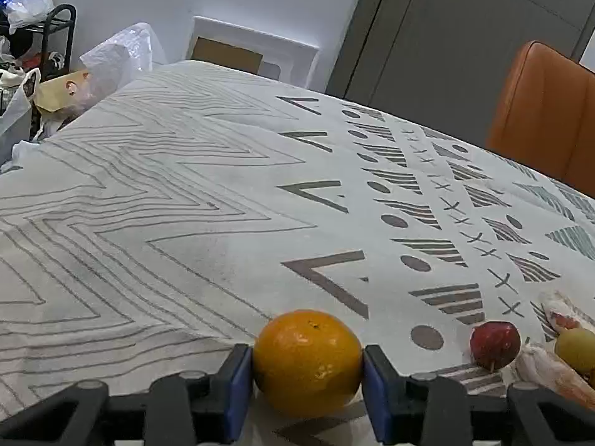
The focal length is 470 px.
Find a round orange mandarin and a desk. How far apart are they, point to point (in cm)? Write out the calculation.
Round orange mandarin: at (308, 363), depth ≈ 13.6 cm
Desk: at (139, 228), depth ≈ 21.2 cm
Offset across the image ≈ 9.1 cm
Depth offset = 21.2 − 13.6 = 7.6 cm
Distance = √(offset across the image² + depth offset²) = √(9.1² + 7.6²) = 11.9 cm
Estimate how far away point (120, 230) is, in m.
0.206
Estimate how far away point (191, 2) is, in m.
1.466
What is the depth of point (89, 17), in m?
1.464
